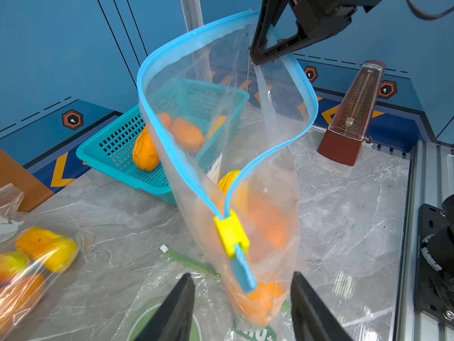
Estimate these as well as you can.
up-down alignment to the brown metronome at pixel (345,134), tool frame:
44 millimetres down.
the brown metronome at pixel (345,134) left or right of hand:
Right.
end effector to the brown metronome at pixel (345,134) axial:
378 millimetres.
